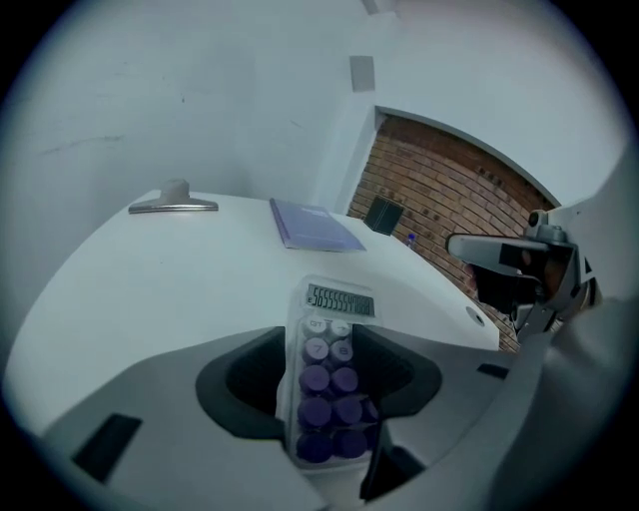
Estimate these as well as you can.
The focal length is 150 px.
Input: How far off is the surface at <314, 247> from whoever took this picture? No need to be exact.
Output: about 28 centimeters
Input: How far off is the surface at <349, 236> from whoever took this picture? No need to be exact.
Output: about 38 centimeters
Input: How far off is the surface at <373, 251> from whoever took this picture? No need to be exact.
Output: about 39 centimeters
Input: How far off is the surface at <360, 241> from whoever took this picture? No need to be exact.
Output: about 41 centimeters
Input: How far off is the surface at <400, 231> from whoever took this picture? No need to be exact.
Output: about 105 centimeters
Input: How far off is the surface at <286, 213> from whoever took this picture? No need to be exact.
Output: about 36 centimeters
